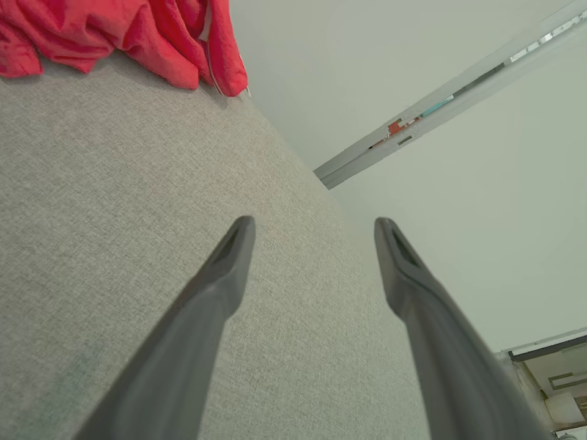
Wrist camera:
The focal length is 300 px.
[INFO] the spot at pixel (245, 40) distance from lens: 25.2 inches.
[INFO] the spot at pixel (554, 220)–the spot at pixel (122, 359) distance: 39.7 inches.
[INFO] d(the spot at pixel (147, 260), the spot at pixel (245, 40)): 24.2 inches.
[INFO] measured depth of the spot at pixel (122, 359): 6.4 inches.
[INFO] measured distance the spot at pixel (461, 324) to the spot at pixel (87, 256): 7.2 inches.
